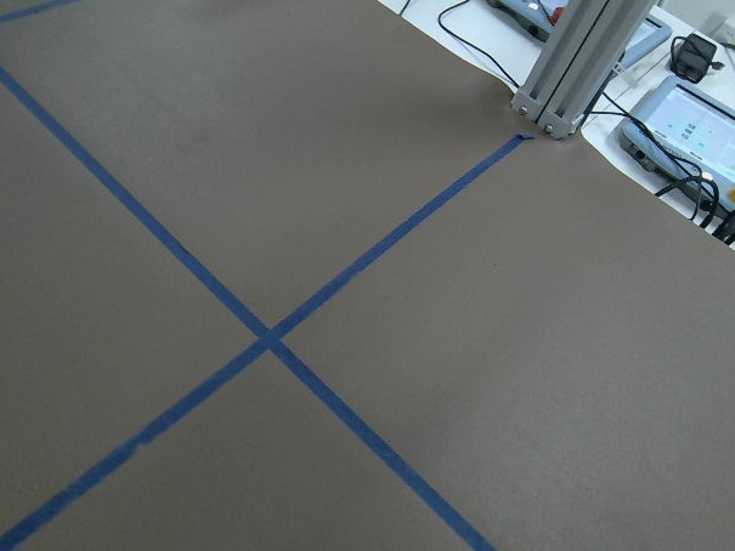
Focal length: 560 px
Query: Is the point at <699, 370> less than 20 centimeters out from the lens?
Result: No
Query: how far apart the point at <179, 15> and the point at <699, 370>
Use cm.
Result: Close to 58 centimeters.
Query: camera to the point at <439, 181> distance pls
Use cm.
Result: Looks like 51 centimeters.
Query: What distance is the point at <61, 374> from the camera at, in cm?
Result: Roughly 34 centimeters from the viewpoint.
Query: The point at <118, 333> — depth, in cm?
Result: About 36 centimeters.
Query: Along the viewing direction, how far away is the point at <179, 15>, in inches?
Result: It's roughly 22 inches from the lens.
